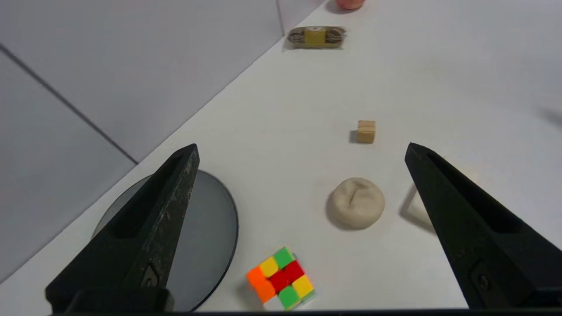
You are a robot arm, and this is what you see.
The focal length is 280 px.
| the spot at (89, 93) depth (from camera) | 39.3 centimeters |
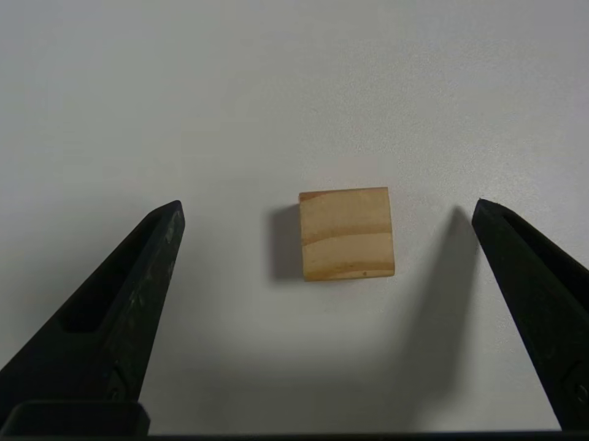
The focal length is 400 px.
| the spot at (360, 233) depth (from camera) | 11.3 centimeters |
